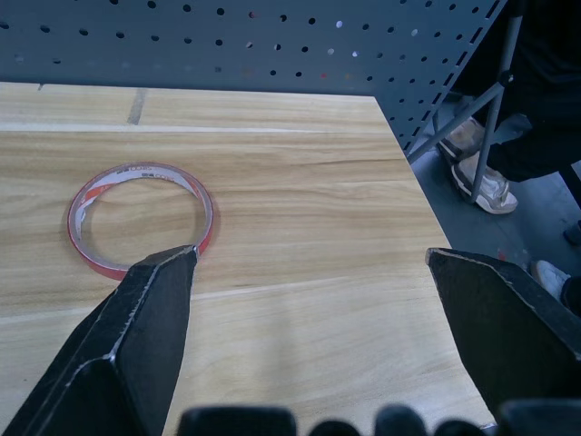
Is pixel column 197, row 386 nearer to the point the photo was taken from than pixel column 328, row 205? Yes
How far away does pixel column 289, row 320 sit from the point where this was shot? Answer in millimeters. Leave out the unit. 206
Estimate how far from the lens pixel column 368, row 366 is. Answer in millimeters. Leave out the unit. 198
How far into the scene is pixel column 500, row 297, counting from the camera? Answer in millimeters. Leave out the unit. 73
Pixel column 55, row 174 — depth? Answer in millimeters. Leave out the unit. 234
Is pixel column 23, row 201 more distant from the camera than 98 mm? Yes
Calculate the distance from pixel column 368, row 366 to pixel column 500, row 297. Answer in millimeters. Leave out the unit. 142
